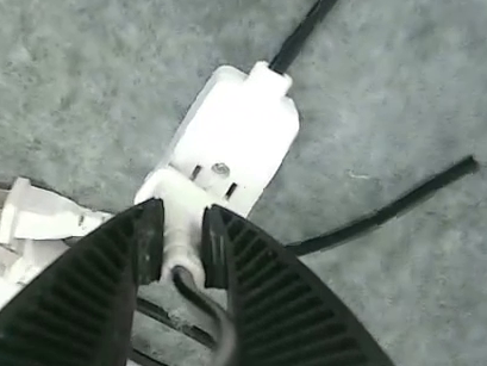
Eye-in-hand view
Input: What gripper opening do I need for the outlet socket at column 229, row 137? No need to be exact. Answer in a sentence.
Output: The estimated width of the outlet socket at column 229, row 137 is 3 centimetres.
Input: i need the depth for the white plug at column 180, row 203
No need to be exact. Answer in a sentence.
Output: The z-distance from the camera to the white plug at column 180, row 203 is 14 centimetres.
